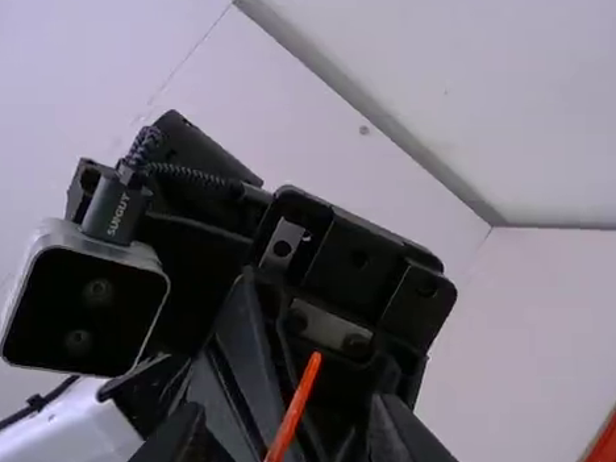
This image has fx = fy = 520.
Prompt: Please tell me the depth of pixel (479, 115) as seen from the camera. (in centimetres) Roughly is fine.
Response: 74

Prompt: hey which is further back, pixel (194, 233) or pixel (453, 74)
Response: pixel (453, 74)

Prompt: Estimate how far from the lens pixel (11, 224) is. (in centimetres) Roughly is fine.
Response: 77

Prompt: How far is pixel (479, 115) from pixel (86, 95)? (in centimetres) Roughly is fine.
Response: 59

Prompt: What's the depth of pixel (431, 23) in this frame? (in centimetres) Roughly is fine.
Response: 65

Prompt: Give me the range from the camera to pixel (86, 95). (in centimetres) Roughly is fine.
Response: 79

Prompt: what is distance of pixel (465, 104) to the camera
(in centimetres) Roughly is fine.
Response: 74

